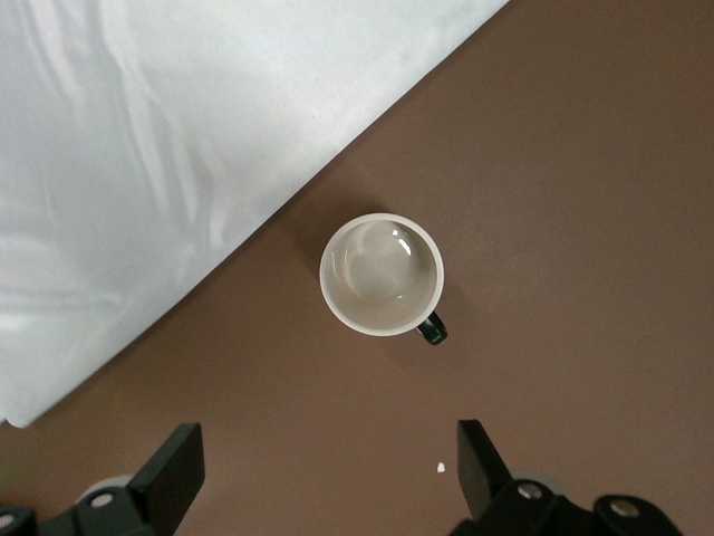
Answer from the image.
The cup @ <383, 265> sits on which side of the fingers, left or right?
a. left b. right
b

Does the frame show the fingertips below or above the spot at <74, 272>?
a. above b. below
b

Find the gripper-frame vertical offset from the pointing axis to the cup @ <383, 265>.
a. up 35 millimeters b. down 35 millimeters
a

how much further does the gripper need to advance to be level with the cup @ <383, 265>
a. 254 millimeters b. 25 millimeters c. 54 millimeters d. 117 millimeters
a

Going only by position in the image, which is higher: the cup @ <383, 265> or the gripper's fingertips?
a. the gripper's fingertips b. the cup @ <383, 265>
b

